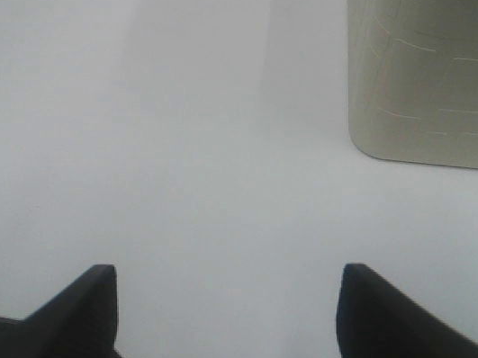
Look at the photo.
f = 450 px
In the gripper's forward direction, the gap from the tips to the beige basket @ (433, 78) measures 0.204 m.
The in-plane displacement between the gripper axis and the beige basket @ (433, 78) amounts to 0.142 m to the right and 0.027 m up.
